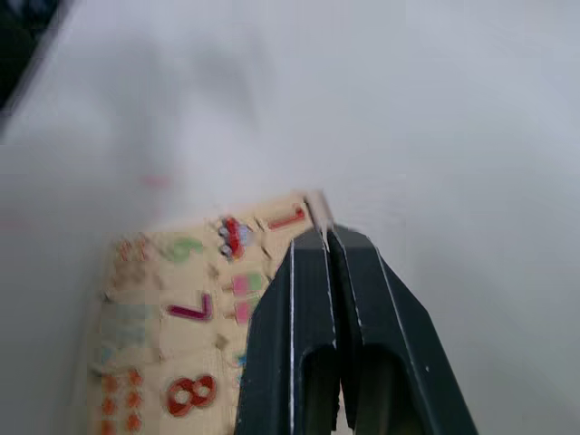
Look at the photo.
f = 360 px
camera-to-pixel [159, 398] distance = 142 millimetres
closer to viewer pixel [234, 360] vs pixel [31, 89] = pixel [234, 360]
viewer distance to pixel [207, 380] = 144 millimetres
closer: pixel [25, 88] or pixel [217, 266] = pixel [217, 266]
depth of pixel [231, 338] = 154 millimetres
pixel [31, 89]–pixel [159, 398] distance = 321 millimetres
